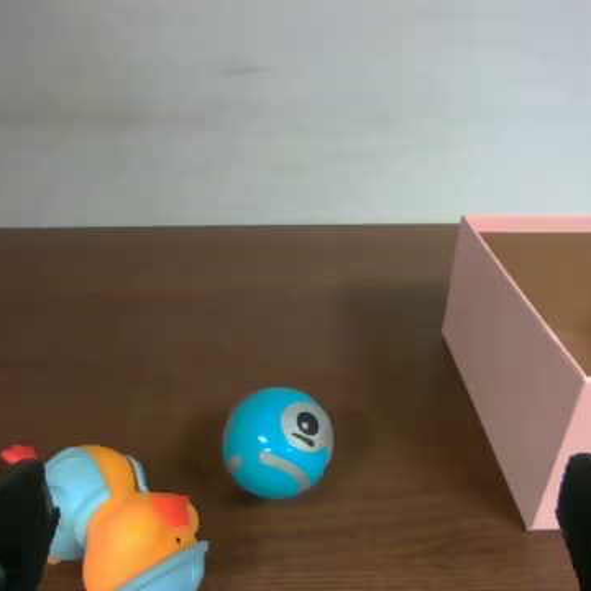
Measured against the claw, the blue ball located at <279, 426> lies left.
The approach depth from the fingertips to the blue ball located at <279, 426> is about 0.14 m.
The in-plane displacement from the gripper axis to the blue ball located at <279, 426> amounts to 0.02 m to the left and 0.10 m down.
